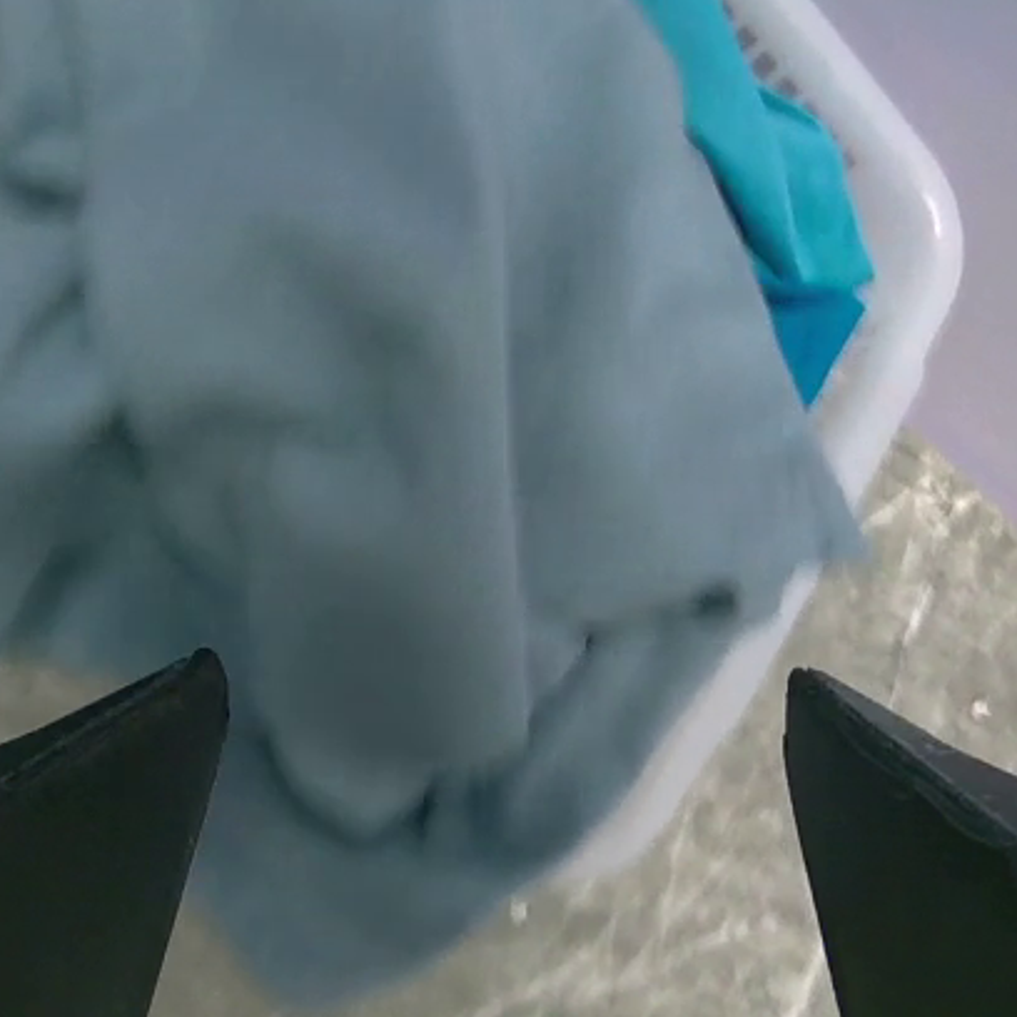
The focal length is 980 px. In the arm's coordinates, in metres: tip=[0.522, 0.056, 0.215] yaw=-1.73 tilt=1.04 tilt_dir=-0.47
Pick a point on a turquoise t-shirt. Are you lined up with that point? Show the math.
Turquoise t-shirt: pixel (781, 203)
Spot straight below the gripper: (451, 681)
Offset right in the picture ≈ 0.125 m
Offset up in the picture ≈ 0.138 m
Picture right, in the arm's axes = (cos(yaw), sin(yaw)) = (cos(-1.73), sin(-1.73)) = (-0.159, -0.987)
Picture up, in the arm's axes = (-sin(yaw), cos(yaw)) = (0.987, -0.159)
Move = offset right * picture right + offset up * picture up = 0.125 * (-0.159, -0.987) + 0.138 * (0.987, -0.159) = (0.116, -0.145) m
New position = tip + move = (0.522, 0.056) + (0.116, -0.145) = (0.638, -0.089) m
Length of the move = sqrt(0.116^2 + (-0.145)^2) = 0.186 m
Lined up (within 0.02 m)? 0.186 >= 0.02, so no
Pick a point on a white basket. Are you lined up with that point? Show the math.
White basket: pixel (911, 243)
Spot straight below the gripper: (451, 681)
Offset right in the picture ≈ 0.188 m
Offset up in the picture ≈ 0.142 m
Picture right, in the arm's axes = (cos(yaw), sin(yaw)) = (cos(-1.73), sin(-1.73)) = (-0.159, -0.987)
Picture up, in the arm's axes = (-sin(yaw), cos(yaw)) = (0.987, -0.159)
Move = offset right * picture right + offset up * picture up = 0.188 * (-0.159, -0.987) + 0.142 * (0.987, -0.159) = (0.110, -0.208) m
New position = tip + move = (0.522, 0.056) + (0.110, -0.208) = (0.632, -0.152) m
Length of the move = sqrt(0.110^2 + (-0.208)^2) = 0.235 m
Lined up (within 0.02 m)? 0.235 >= 0.02, so no
